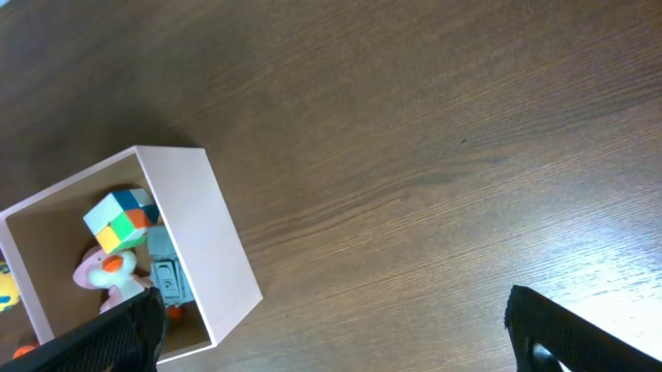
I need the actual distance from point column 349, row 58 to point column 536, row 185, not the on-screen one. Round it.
Estimated: 22 cm.
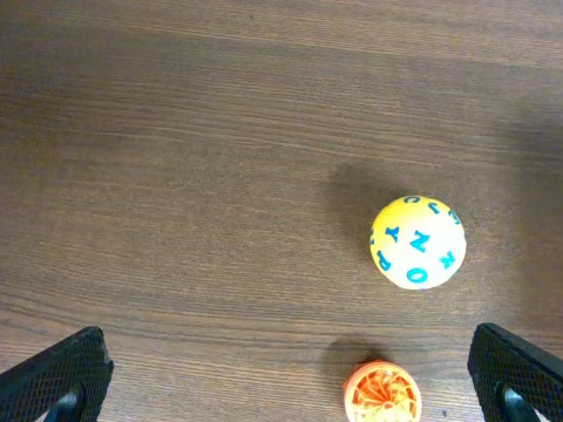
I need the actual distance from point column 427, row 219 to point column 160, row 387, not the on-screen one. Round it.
Estimated: 23 cm.
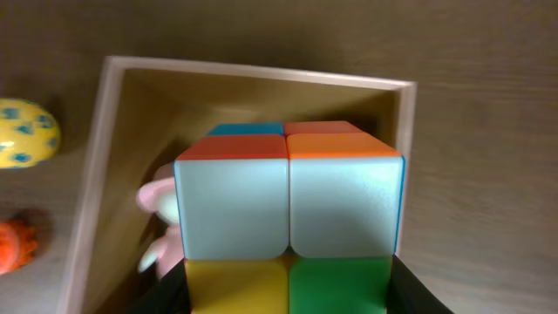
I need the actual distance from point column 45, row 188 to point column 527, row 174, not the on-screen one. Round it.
Estimated: 46 cm.
